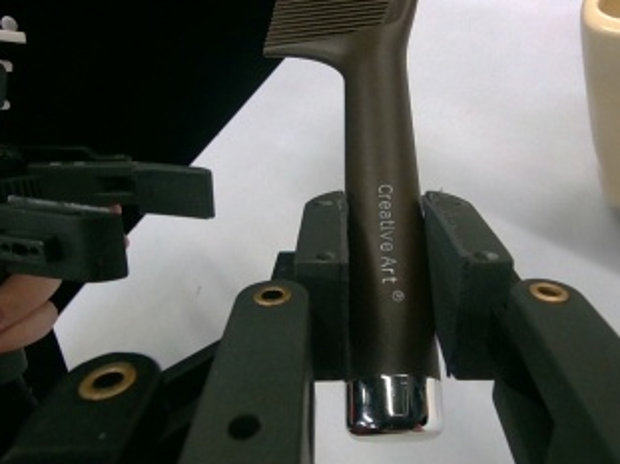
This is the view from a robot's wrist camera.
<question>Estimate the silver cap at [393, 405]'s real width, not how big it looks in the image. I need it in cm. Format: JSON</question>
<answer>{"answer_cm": 1.0}</answer>
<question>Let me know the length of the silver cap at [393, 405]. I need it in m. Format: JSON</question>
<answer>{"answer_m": 0.017}</answer>
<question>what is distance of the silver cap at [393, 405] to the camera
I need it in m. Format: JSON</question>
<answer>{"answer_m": 0.078}</answer>
